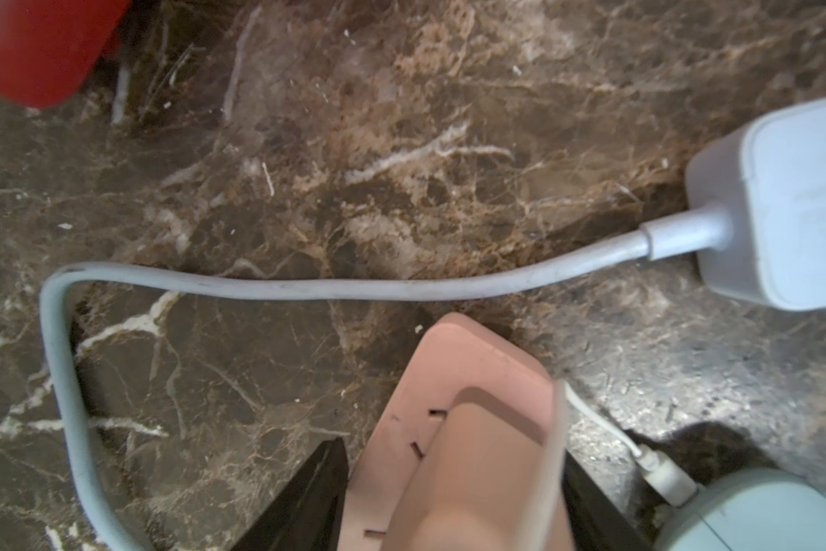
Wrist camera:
How far to the side of the end effector does the pink power strip seen at (461, 379) lie?
0.6cm right
In the gripper frame, how far must I translate up or down so I'm aligned with the blue mouse seen at (772, 518)?
0.2cm down
Sideways move to line up with the blue mouse seen at (772, 518), please.
1) 8.8cm right 2) 8.8cm left
1)
